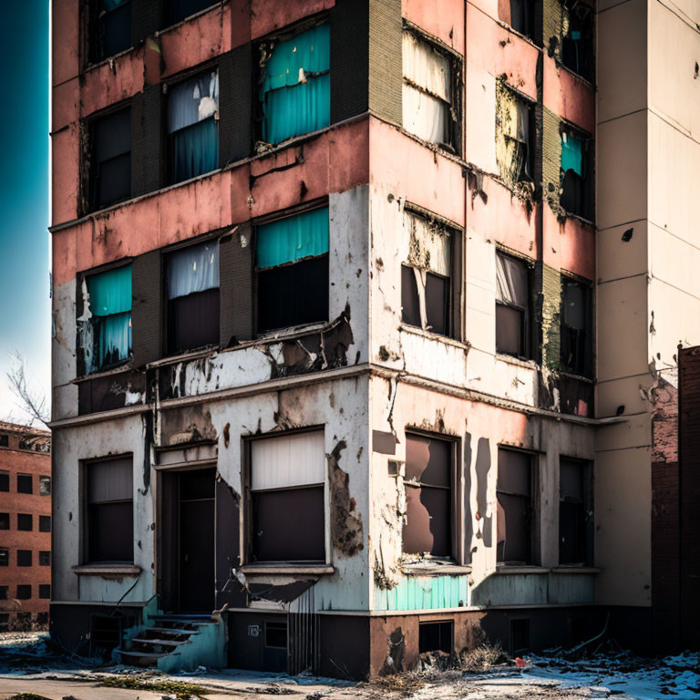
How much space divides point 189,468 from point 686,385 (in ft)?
29.1

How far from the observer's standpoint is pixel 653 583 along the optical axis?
57.3ft

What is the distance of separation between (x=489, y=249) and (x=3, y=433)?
41296 mm

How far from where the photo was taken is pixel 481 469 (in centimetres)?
1617

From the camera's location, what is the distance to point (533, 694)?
503 inches

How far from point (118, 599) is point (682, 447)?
1030 centimetres

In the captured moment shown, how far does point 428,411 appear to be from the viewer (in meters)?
15.1

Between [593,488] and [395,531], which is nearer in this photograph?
[395,531]

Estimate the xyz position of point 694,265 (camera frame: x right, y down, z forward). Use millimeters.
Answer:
(7004, -1716, 19938)

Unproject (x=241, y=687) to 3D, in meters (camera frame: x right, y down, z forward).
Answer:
(-1.45, 4.54, 13.16)

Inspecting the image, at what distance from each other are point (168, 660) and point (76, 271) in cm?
806

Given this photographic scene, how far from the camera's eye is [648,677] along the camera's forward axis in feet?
46.8

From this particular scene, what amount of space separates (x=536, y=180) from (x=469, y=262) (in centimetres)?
311

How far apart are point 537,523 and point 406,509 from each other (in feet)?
13.3

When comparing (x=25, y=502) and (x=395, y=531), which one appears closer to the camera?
(x=395, y=531)

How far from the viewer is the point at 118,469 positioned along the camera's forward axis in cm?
1803

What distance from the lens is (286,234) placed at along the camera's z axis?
15.8m

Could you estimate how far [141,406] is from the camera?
17.4m

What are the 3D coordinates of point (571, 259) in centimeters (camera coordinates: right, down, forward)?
(426, -175, 1888)

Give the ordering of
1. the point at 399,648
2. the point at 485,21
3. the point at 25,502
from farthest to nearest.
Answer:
1. the point at 25,502
2. the point at 485,21
3. the point at 399,648

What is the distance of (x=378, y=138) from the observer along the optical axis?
1464cm

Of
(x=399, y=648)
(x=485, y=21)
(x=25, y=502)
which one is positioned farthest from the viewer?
(x=25, y=502)
